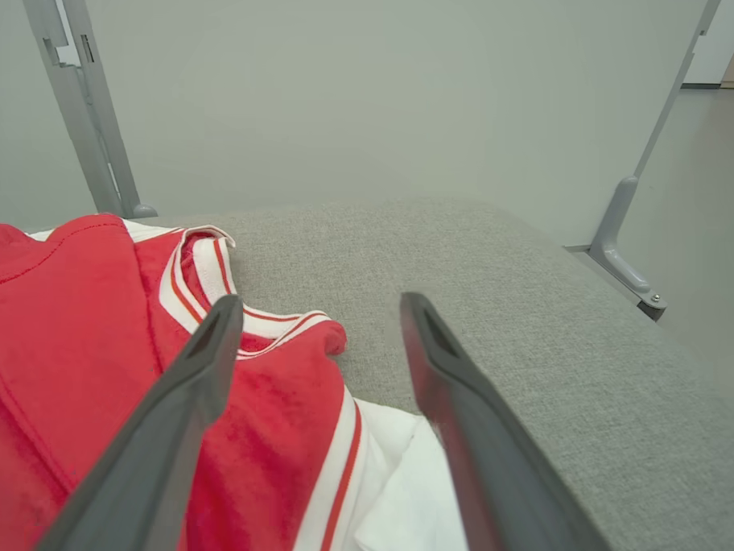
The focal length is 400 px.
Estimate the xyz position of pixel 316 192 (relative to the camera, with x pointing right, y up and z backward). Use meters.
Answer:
(-0.092, 0.153, -0.723)

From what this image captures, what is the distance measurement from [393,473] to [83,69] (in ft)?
2.16

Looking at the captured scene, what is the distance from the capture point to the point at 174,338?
0.20 metres

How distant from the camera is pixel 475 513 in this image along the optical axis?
0.07m

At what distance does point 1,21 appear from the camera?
441mm

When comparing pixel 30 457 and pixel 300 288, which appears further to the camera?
pixel 300 288

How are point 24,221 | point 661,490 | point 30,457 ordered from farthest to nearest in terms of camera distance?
point 24,221 > point 661,490 > point 30,457

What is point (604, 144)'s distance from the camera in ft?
2.71

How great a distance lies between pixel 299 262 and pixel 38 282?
18.1 centimetres

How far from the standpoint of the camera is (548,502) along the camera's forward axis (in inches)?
2.45

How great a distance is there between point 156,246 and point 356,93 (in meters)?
0.48

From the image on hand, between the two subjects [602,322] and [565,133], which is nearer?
[602,322]

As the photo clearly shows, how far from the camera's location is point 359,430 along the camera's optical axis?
165 millimetres

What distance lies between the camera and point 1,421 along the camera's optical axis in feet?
0.50

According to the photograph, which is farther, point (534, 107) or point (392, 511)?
point (534, 107)

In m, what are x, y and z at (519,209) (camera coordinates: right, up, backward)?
(0.308, 0.136, -0.864)

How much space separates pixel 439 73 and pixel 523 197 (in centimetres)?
32.1

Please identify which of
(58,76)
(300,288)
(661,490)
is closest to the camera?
(661,490)

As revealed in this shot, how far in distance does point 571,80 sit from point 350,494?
79.7cm

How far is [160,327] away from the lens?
203 millimetres

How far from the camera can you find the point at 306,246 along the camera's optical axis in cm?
33.2

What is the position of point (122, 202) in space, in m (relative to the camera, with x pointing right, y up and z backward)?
(-0.423, 0.127, -0.635)

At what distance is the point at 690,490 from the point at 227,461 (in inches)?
8.34
